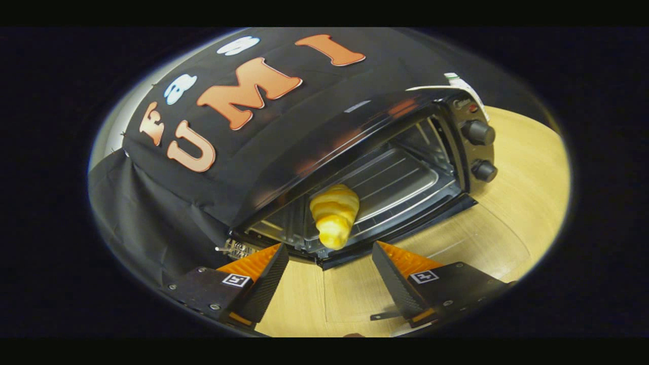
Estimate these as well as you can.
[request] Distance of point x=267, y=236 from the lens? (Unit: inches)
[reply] Roughly 9.6 in from the viewpoint.
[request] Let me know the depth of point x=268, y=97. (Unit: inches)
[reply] Depth: 19.9 in.
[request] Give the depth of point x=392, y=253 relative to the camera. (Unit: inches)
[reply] It's roughly 4.6 in from the lens.
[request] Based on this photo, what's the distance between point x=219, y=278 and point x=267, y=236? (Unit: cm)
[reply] My estimate is 18.1 cm.
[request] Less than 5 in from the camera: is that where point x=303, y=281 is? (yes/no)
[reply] No
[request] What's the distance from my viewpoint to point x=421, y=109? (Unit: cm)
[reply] It's 12.6 cm away.
